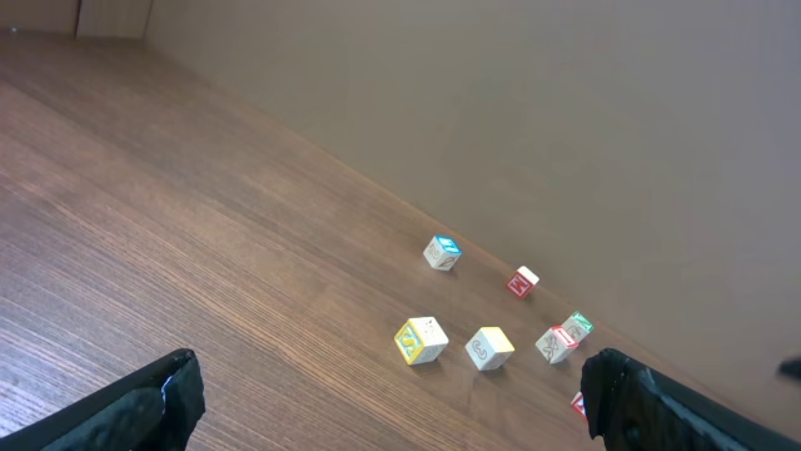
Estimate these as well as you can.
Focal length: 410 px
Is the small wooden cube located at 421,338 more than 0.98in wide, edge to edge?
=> yes
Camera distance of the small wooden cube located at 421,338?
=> Maybe 13.4in.
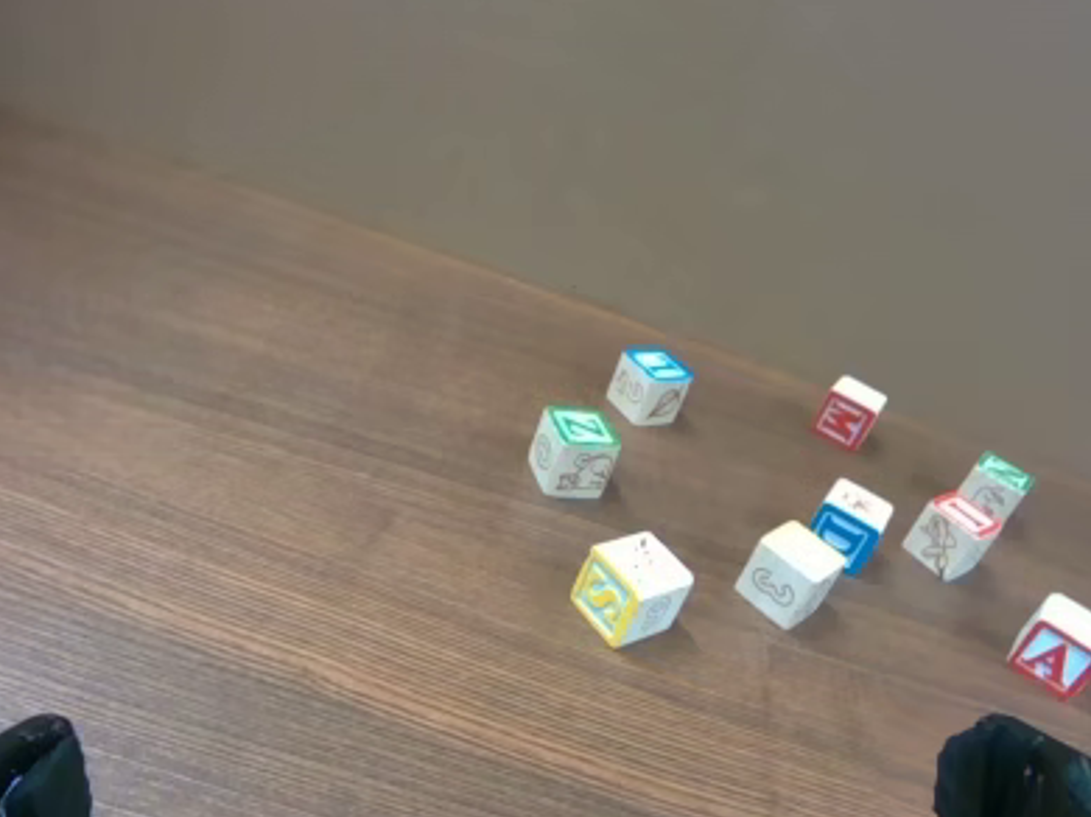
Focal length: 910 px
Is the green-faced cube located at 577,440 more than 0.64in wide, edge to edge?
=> yes
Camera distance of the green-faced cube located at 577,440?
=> Maybe 15.9in.
